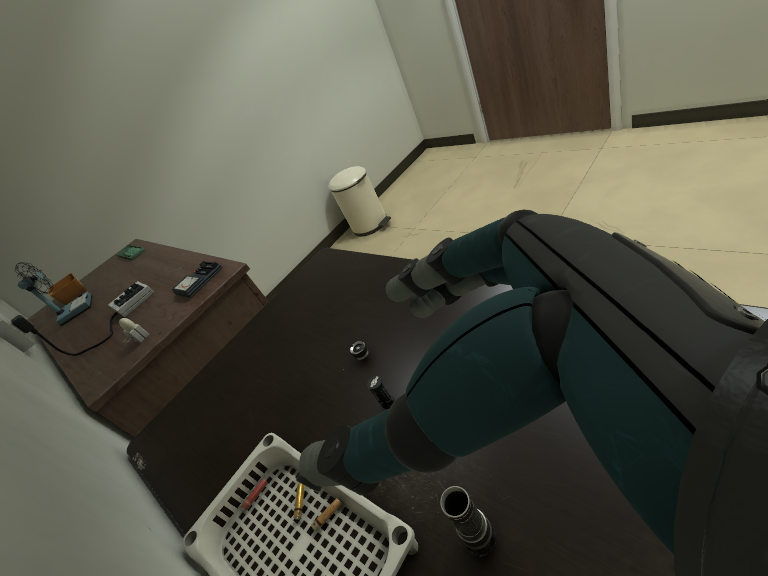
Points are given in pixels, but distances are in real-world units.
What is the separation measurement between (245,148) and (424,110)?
1470 millimetres

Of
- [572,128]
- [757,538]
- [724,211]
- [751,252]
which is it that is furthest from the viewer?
[572,128]

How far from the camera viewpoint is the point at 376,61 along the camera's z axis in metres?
2.711

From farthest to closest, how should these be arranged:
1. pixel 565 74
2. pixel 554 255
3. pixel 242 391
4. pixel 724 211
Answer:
pixel 565 74, pixel 724 211, pixel 242 391, pixel 554 255

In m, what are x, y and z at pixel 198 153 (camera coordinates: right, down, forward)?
(-0.909, -0.659, 1.969)

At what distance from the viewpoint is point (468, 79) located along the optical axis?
2.617 metres

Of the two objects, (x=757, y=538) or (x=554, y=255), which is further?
(x=554, y=255)

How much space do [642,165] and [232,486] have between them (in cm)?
225.1

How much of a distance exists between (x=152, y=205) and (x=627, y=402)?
84.59 inches

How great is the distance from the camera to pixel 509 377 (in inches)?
2.93

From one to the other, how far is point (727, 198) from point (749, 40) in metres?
0.767

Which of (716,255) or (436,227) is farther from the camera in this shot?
(436,227)

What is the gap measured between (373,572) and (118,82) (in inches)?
80.37

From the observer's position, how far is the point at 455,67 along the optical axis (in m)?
2.626

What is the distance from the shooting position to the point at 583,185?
206.5 cm

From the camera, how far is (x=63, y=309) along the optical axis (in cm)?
127.1

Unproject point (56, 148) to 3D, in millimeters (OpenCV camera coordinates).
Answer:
(-1286, -548, 1579)

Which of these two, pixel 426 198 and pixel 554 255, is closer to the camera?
pixel 554 255

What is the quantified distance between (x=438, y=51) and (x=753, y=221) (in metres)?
1.991

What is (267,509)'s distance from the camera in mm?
556

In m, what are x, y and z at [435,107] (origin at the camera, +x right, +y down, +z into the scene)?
(0.375, -1.314, 2.926)

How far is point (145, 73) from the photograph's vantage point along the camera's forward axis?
5.765 feet

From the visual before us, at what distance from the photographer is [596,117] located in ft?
7.700
